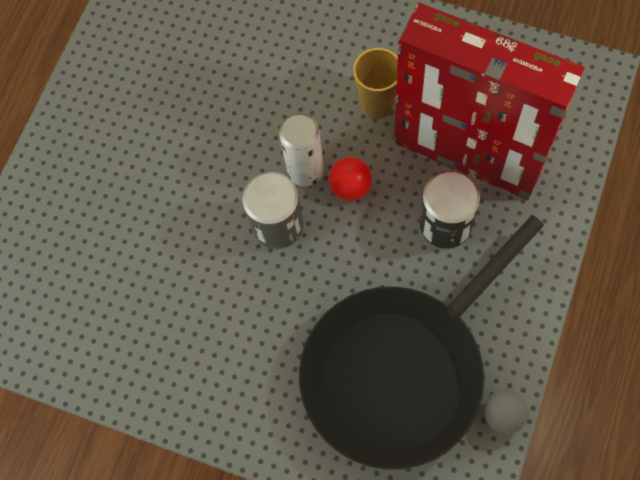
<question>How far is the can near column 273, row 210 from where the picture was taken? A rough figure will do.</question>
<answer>1.2 metres</answer>
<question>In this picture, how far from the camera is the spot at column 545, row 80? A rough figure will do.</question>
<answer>1.1 metres</answer>
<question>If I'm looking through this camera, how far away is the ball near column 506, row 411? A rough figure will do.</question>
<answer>1.2 metres</answer>
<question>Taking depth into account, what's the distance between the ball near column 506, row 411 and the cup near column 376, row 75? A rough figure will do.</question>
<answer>0.5 metres</answer>
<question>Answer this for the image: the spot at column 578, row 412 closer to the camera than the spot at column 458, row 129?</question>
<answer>no</answer>
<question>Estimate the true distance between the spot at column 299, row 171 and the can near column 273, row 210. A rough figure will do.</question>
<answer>0.1 metres</answer>
